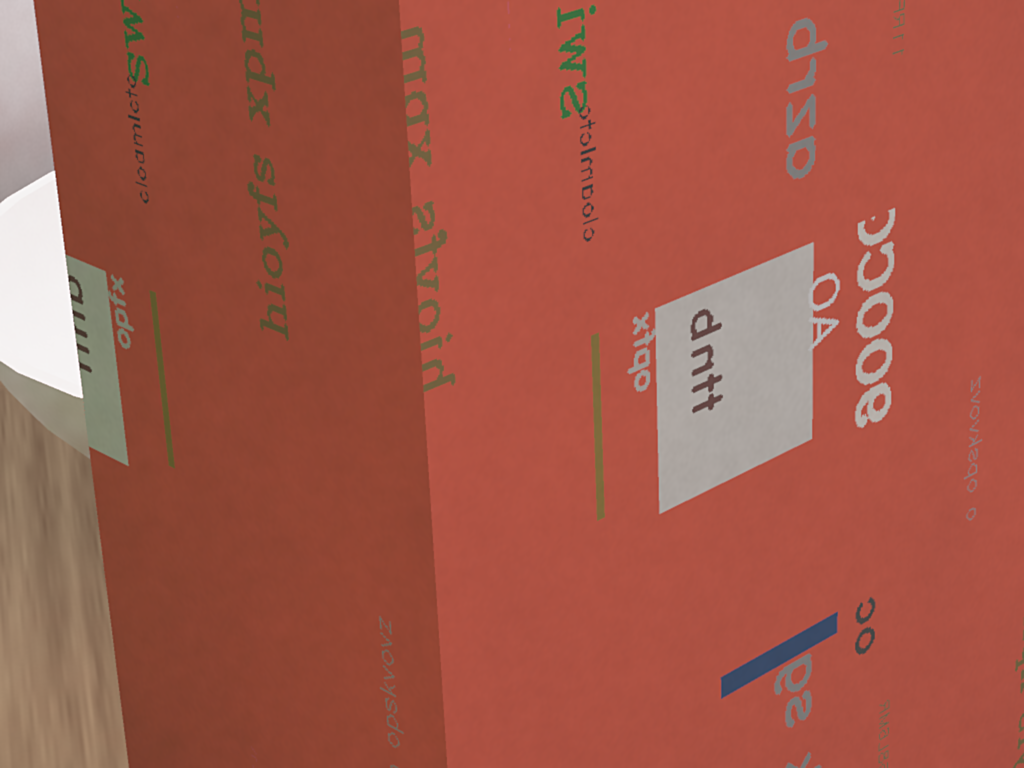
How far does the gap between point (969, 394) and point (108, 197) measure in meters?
0.10

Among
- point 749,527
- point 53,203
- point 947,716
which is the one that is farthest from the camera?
point 53,203

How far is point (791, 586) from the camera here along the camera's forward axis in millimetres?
264

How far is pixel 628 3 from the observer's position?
0.730ft

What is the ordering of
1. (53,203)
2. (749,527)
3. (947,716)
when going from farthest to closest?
(53,203)
(947,716)
(749,527)

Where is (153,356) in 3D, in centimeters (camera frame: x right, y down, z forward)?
(-3.6, -0.3, 25.0)

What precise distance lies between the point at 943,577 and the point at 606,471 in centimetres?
6.2

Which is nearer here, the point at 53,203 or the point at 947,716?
the point at 947,716

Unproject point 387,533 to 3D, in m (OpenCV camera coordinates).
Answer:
(-0.011, 0.014, 0.229)

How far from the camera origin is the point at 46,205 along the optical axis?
1.648ft

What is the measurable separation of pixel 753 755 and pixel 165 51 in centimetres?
9.8

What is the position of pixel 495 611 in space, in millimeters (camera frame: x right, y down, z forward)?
(-2, 21, 233)

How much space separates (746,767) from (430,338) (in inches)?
2.95

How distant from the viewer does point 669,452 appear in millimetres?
244

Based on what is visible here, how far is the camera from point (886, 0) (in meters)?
0.25

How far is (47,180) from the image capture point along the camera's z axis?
0.51m

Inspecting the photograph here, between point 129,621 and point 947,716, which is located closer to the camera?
point 129,621

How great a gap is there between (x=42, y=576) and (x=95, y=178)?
0.700 ft

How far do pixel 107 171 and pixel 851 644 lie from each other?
0.10 meters

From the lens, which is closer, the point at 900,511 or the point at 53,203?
the point at 900,511

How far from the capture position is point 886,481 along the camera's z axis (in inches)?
10.67

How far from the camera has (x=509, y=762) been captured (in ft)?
0.79

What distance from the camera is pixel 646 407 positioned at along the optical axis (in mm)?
240
